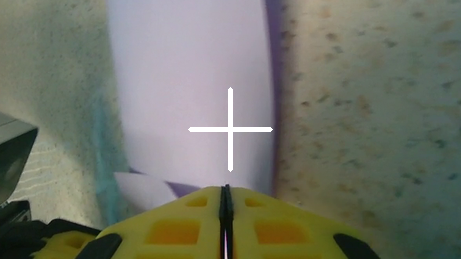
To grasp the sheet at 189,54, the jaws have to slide left.
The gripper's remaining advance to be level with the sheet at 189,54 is 4.6 cm.
